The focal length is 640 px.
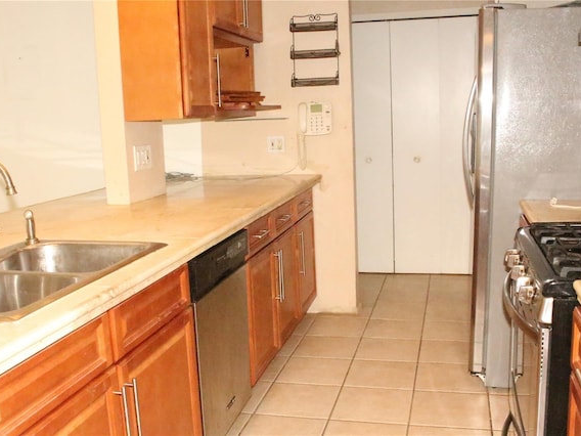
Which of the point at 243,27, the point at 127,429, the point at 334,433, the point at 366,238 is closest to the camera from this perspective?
the point at 127,429

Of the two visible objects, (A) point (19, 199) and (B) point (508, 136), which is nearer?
(B) point (508, 136)

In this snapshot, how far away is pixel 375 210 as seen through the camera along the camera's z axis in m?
4.79

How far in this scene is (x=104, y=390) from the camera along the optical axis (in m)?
1.56

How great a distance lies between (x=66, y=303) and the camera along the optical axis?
143 centimetres

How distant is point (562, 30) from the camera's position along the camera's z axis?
103 inches

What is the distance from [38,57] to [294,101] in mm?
1608

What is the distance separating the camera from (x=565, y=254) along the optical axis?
1.81m

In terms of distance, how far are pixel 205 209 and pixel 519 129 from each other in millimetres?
1367

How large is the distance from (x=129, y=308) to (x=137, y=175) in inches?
55.8

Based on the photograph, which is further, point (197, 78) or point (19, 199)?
point (19, 199)

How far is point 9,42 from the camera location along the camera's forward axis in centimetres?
397

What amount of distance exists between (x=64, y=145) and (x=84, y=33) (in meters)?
0.70

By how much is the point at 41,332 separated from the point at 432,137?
3.73 meters

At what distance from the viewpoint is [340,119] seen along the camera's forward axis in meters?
3.78

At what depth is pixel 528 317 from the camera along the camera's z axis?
1847mm

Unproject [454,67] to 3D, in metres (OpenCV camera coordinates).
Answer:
(1.15, -1.06, 4.46)

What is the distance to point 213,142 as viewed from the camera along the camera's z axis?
3944 millimetres

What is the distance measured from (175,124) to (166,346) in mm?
2309

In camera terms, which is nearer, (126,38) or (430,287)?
(126,38)

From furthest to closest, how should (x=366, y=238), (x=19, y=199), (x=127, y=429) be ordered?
(x=366, y=238), (x=19, y=199), (x=127, y=429)

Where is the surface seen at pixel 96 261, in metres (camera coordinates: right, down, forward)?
(-0.62, 0.14, 2.04)

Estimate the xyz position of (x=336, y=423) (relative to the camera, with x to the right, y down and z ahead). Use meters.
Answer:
(0.19, 0.85, 2.63)
